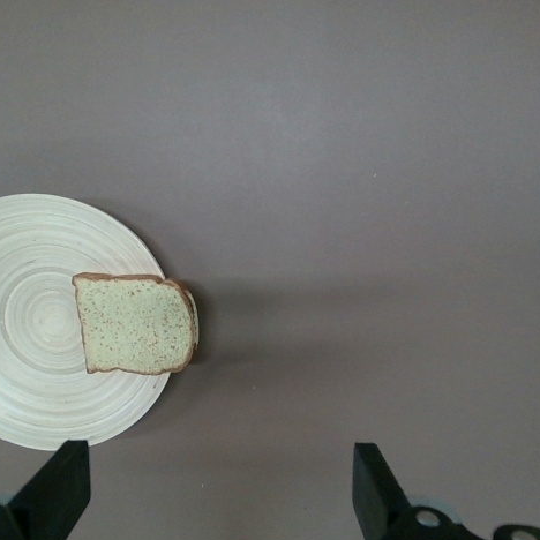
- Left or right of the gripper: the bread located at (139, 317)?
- left
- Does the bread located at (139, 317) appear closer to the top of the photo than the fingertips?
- yes
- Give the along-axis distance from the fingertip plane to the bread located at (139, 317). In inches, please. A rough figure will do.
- 13 in
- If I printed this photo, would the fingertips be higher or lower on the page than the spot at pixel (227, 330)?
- lower
